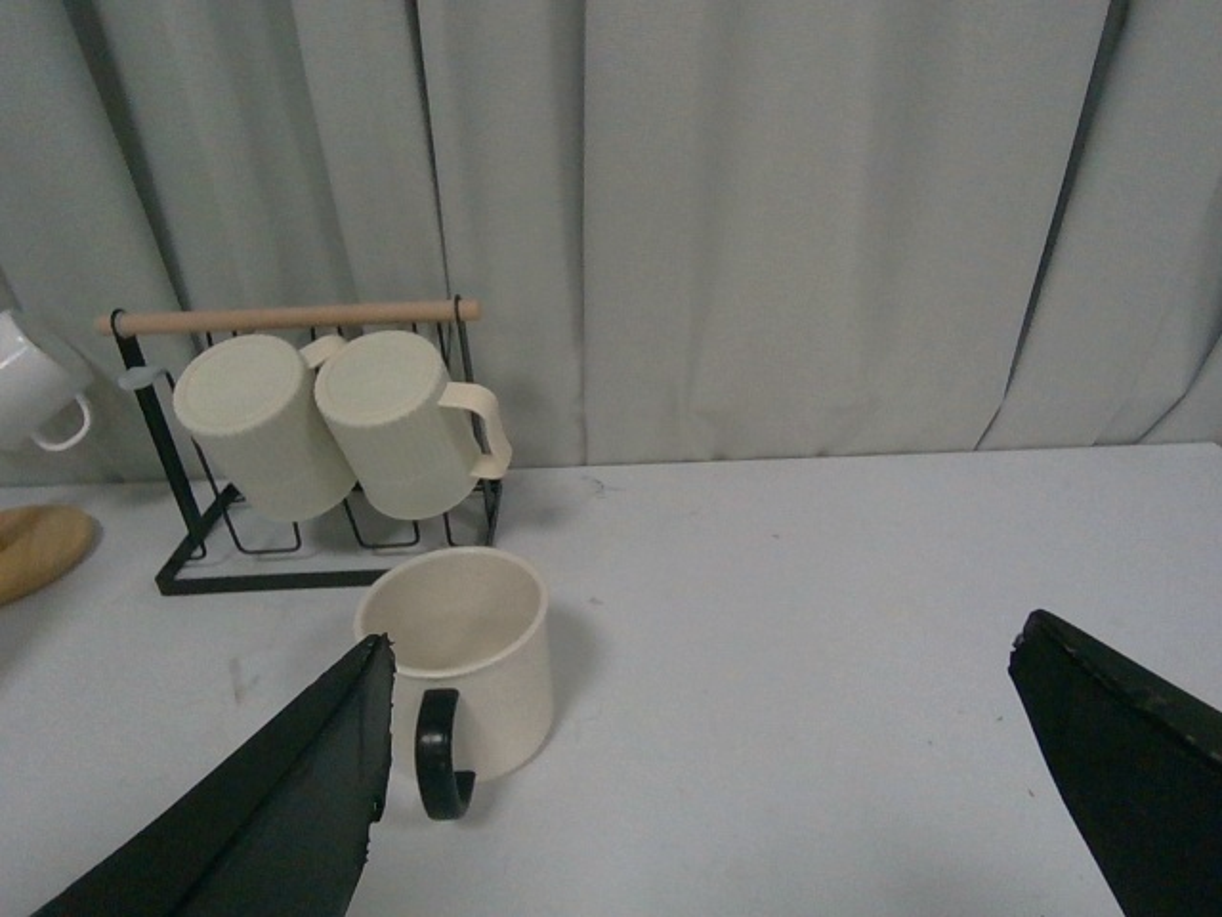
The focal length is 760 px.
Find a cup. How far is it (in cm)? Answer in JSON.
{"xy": [461, 612], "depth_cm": 43.7}
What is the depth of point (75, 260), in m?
0.518
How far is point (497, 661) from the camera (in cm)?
34.1
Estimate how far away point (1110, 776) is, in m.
0.082
